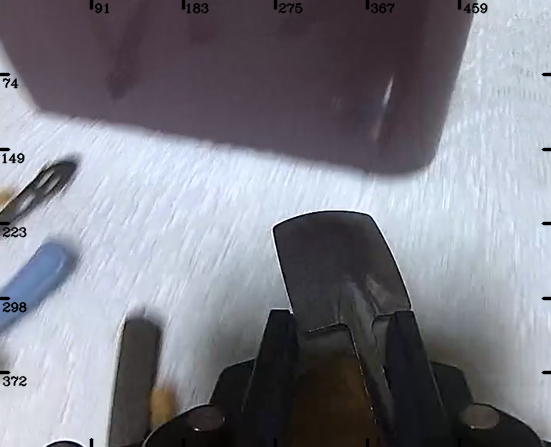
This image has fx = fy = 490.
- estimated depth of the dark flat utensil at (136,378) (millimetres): 128
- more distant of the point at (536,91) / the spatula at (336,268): point at (536,91)
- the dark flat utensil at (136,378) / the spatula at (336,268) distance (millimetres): 65
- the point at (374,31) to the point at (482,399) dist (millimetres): 100
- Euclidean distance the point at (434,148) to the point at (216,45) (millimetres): 78
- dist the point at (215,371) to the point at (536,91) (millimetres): 160
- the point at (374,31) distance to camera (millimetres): 111
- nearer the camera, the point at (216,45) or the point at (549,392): point at (549,392)
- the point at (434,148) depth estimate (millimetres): 153
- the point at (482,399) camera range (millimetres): 114
